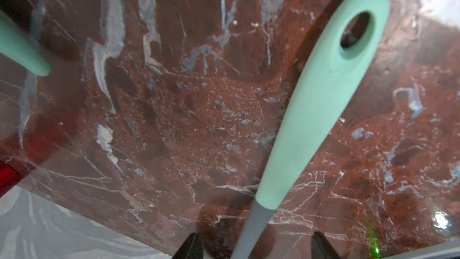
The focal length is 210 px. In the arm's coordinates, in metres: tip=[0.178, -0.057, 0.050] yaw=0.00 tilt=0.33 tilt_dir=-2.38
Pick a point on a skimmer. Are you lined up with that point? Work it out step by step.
Skimmer: at (315, 96)
Spot straight below the gripper: (269, 193)
Gap right in the picture ≈ 0.015 m
Gap up in the picture ≈ 0.057 m
Picture right, in the arm's axes = (cos(yaw), sin(yaw)) = (cos(0.00), sin(0.00)) = (1.000, 0.000)
Picture up, in the arm's axes = (-sin(yaw), cos(yaw)) = (0.000, 1.000)
Move = gap right × picture right + gap up × picture up = 0.015 × (1.000, 0.000) + 0.057 × (0.000, 1.000) = (0.015, 0.057) m
Target = tip + move = (0.178, -0.057) + (0.015, 0.057) = (0.193, 0.000) m
Length of the move = √(0.015² + 0.057²) = 0.059 m
Lined up (within 0.02 m)? 0.059 ≥ 0.02, so no
